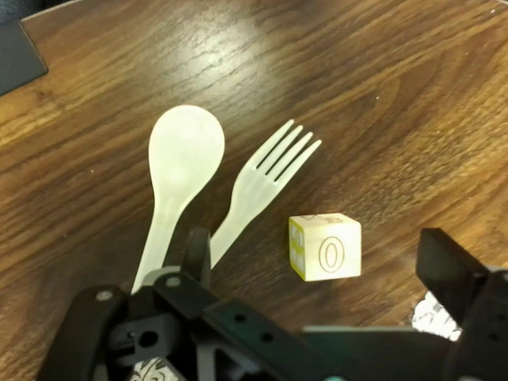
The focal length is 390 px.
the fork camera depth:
8.3 inches.
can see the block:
Yes.
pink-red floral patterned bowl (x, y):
Not in the image.
